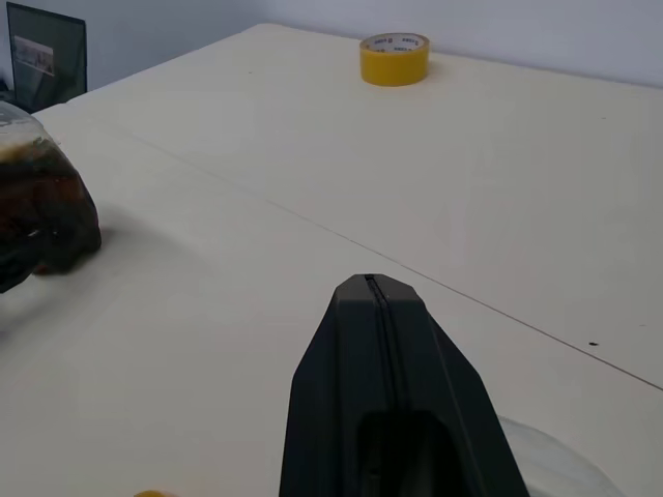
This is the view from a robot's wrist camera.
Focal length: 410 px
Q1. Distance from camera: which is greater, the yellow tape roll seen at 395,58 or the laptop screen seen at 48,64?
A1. the laptop screen

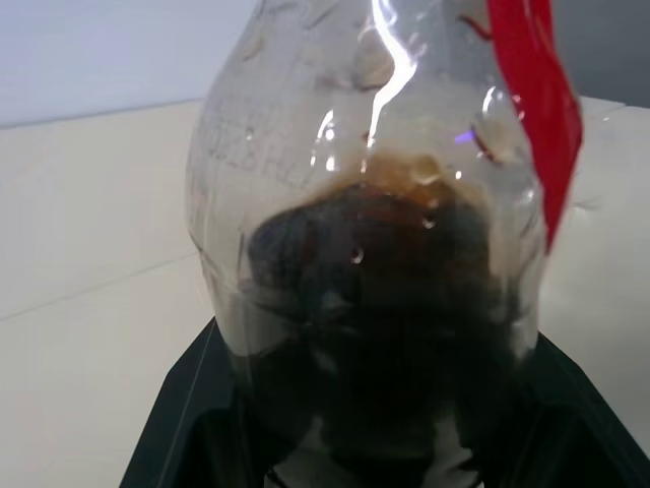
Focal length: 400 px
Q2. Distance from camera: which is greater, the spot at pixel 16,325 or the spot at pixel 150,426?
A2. the spot at pixel 16,325

